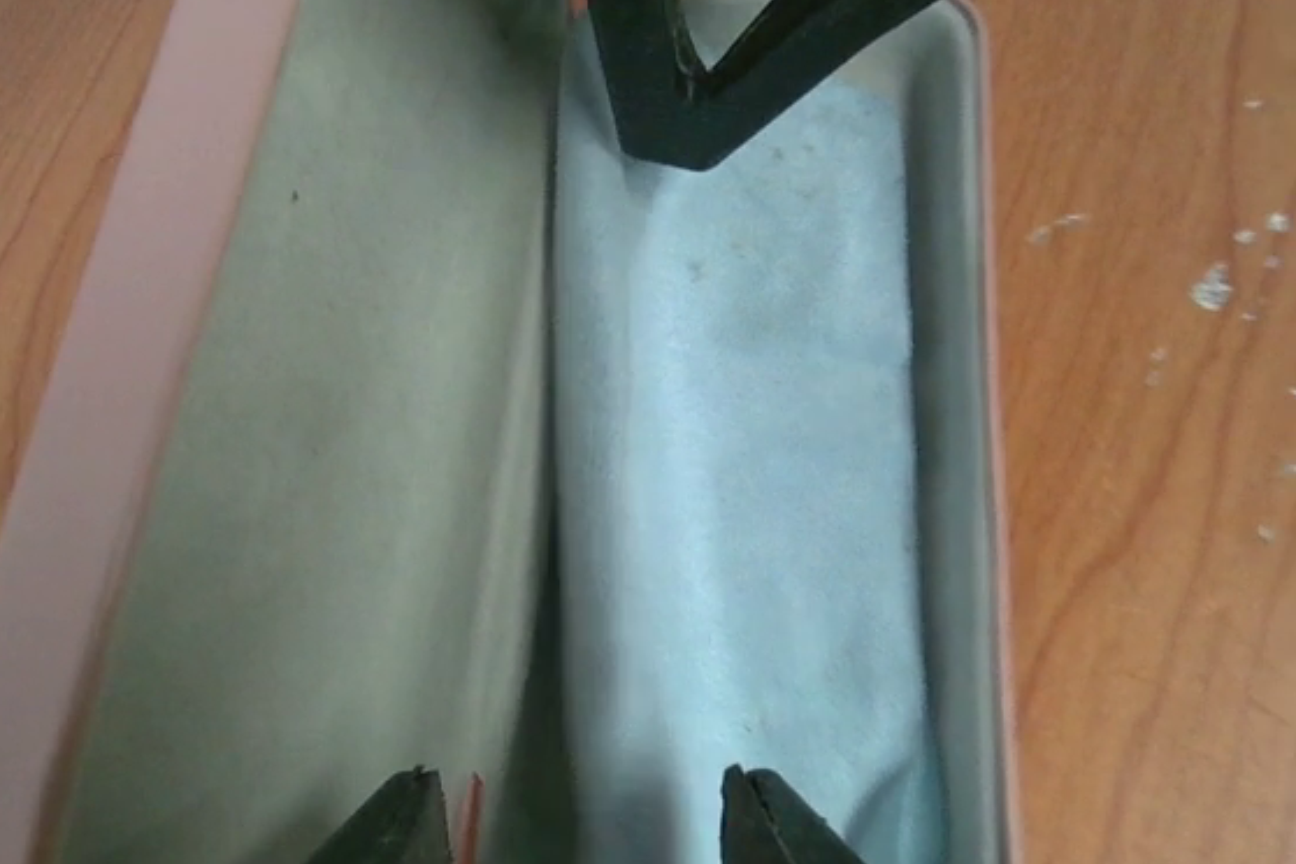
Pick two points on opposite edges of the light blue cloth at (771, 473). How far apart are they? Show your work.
Real span ~ 5.5 cm
Opposite edges: (559, 486), (914, 465)
Apparent span = sqrt((914 - 559)**2 + (486 - 465)**2) = 356 px
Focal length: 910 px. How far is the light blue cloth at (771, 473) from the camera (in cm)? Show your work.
Distance from the camera = focal length * real span / apparent span = 910 * 5.5 / 356 = 14.1 cm
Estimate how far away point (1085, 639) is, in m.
0.131
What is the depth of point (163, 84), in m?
0.083
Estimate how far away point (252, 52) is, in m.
0.083
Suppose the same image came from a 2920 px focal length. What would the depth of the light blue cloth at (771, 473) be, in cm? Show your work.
Distance from the camera = focal length * real span / apparent span = 2920 * 5.5 / 356 = 45.1 cm
